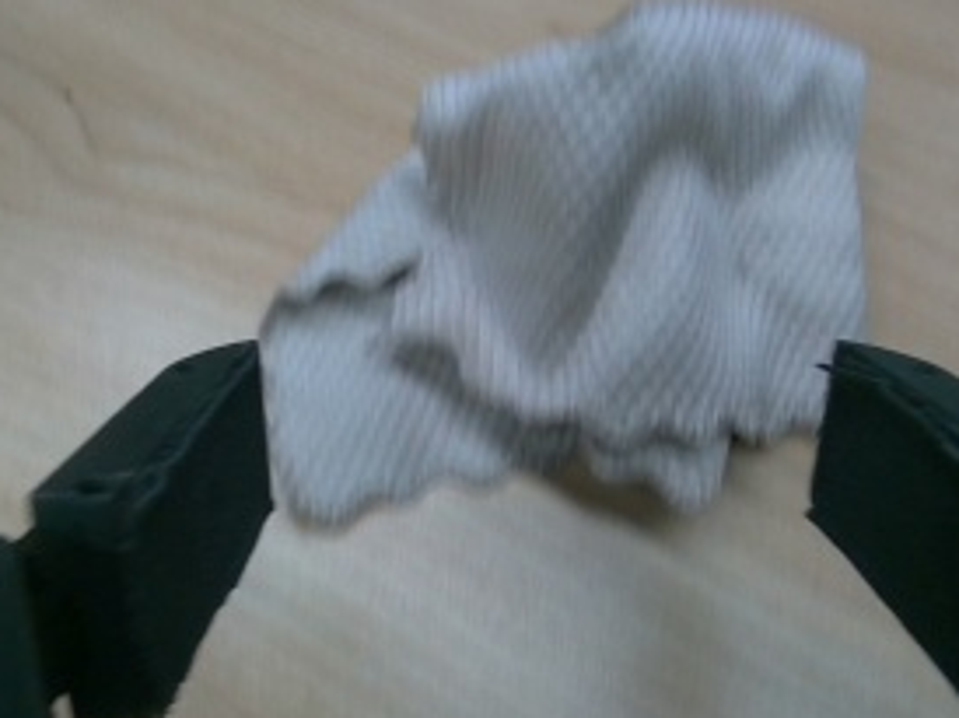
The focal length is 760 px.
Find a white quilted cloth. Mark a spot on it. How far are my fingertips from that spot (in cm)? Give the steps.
Where the fingertips would meet: pixel (538, 380), depth ≈ 11.2 cm
White quilted cloth: pixel (579, 292), depth ≈ 13.0 cm
Ahead = object depth - fingertip depth = 13.0 - 11.2 = 1.8 cm
Right of the fingertips ≈ 0.8 cm
Down from the fingertips ≈ -1.4 cm
Distance = sqrt(ahead^2 + right^2 + down^2) = sqrt(1.8^2 + 0.8^2 + (-1.4)^2) = 2.4 cm
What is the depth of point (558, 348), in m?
0.133
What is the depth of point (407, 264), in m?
0.157
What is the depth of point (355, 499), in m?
0.138
